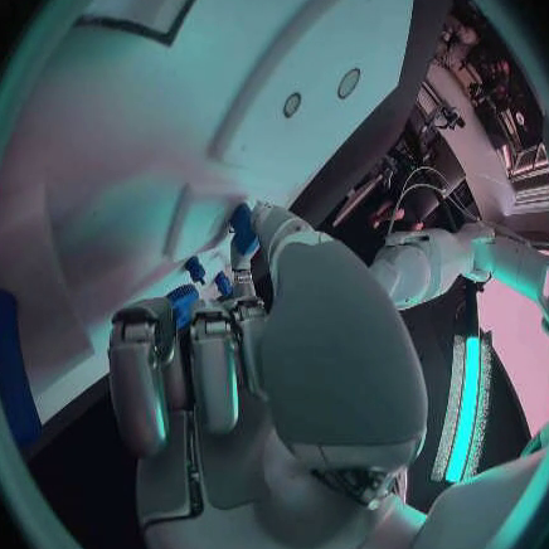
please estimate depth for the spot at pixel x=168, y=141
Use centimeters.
Approx. 5.4 centimeters.

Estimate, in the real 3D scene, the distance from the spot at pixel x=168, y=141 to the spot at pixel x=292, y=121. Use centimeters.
Approx. 7.1 centimeters.

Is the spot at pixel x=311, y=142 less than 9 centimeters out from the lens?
No.

